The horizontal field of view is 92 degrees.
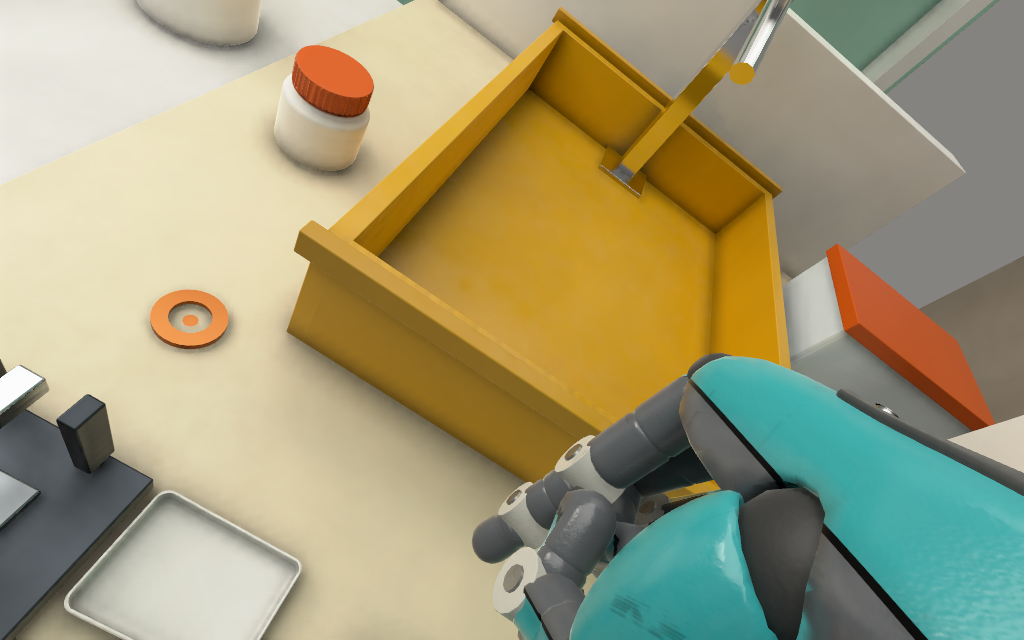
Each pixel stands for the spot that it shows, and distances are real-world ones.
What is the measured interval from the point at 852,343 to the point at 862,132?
62.4cm

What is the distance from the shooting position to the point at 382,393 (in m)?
0.603

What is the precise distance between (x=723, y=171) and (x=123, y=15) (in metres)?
1.167

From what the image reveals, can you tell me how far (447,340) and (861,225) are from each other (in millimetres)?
1267

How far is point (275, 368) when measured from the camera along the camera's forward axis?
21.83 inches

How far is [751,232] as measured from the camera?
1.113 metres

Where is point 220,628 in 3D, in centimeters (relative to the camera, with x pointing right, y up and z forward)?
(-24.2, -25.6, 41.5)

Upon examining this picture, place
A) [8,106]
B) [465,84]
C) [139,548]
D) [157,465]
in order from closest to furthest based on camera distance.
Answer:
[139,548], [157,465], [8,106], [465,84]

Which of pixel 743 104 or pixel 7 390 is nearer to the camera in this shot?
pixel 7 390

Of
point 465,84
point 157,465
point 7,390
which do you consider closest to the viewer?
point 7,390

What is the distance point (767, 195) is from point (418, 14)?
91.2cm

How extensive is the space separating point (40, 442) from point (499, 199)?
0.684 metres

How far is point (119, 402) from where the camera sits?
0.465 m

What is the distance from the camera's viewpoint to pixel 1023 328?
197.7 centimetres

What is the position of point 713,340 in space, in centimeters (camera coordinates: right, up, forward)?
(39.7, -4.0, 98.3)

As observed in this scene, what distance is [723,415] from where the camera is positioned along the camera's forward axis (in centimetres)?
6.9

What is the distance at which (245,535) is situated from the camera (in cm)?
44.9

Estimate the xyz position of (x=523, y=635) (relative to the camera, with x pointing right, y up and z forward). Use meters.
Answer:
(0.002, -0.047, 0.075)

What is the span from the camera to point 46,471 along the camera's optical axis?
0.399 meters

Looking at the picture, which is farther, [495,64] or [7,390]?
[495,64]

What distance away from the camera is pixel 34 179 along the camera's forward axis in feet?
1.749

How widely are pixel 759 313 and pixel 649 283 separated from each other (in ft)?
0.675

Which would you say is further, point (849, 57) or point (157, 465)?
point (849, 57)
